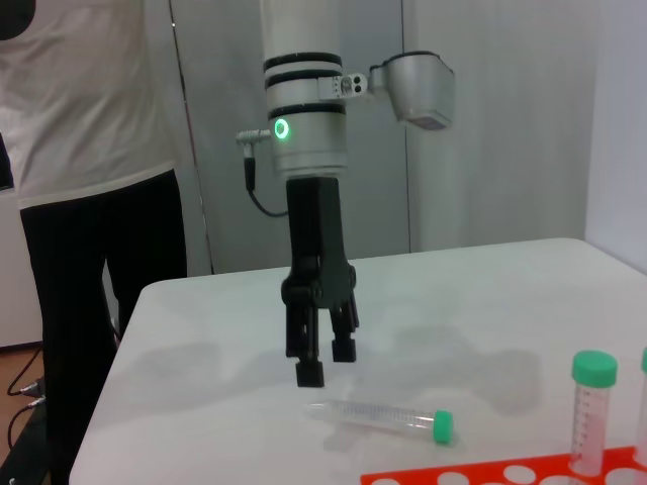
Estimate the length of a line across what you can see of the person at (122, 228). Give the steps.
Real span: about 27.9 cm
Opposite edges: (26, 243), (182, 220)
Span in the image = sqrt((182 - 26)^2 + (243 - 220)^2) = 158 px
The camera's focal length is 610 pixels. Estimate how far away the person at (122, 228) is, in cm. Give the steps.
Depth = focal length * real span / span in the image = 610 * 27.9 / 158 = 107.7 cm
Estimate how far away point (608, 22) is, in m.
0.765
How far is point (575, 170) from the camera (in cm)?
98.9
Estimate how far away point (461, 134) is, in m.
1.420
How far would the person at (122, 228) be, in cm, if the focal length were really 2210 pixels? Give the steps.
Depth = focal length * real span / span in the image = 2210 * 27.9 / 158 = 390.2 cm
